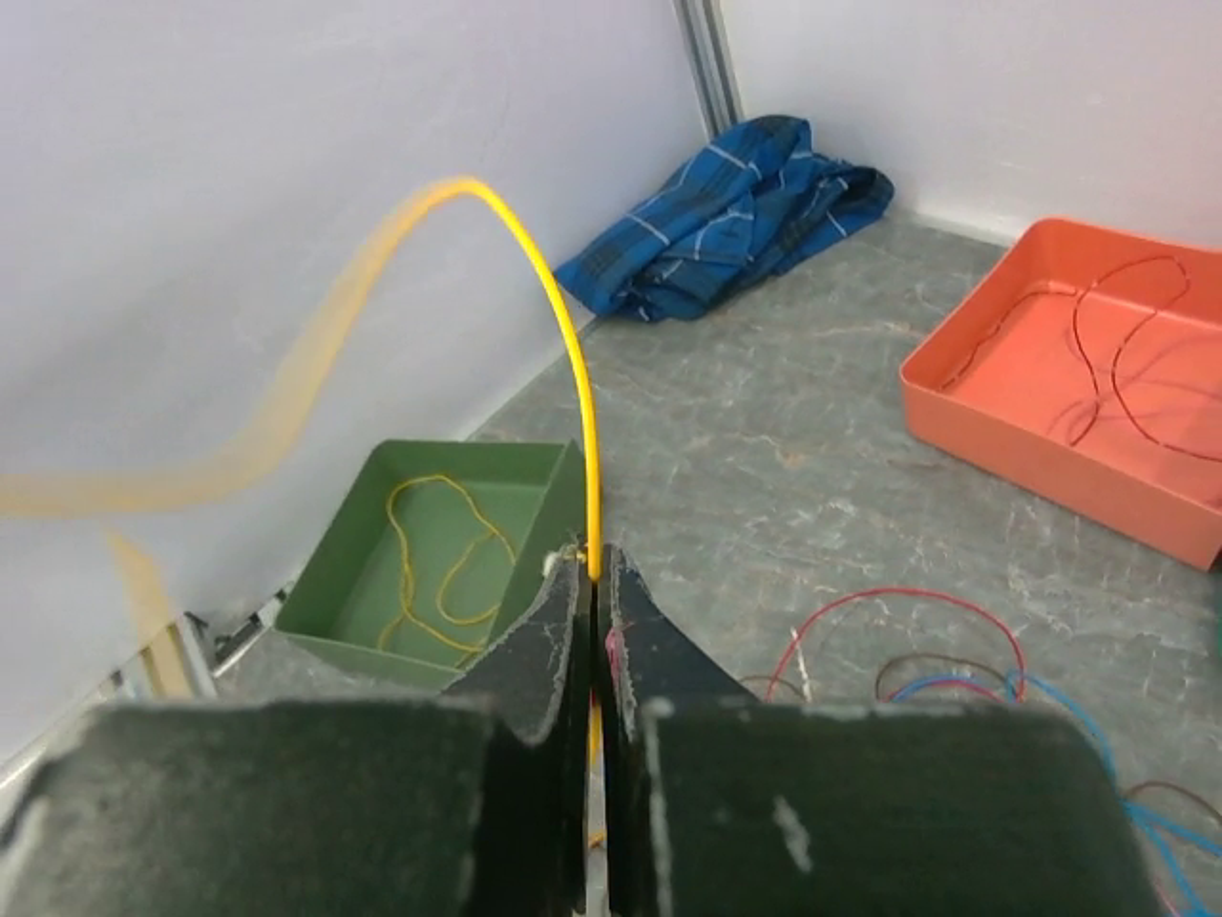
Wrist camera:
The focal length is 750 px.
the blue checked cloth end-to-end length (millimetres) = 259
